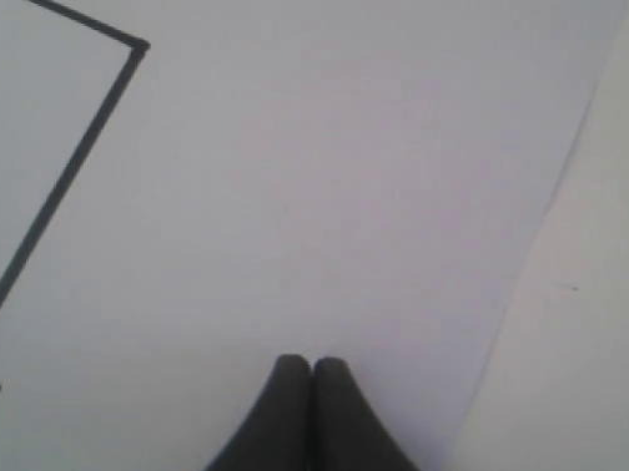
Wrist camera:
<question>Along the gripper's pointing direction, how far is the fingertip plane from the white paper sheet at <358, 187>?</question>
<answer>39mm.</answer>
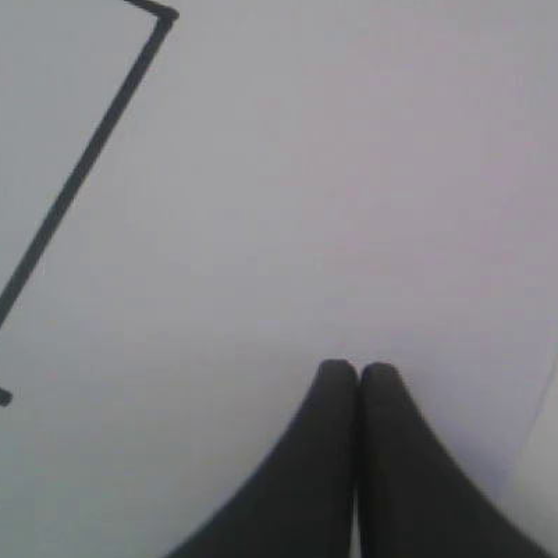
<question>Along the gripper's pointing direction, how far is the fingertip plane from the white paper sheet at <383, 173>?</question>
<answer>39mm.</answer>
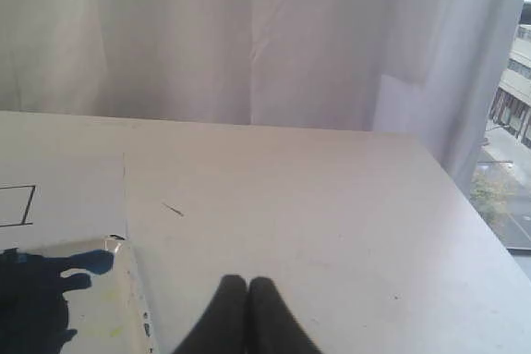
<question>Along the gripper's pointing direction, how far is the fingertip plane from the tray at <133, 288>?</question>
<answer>233mm.</answer>
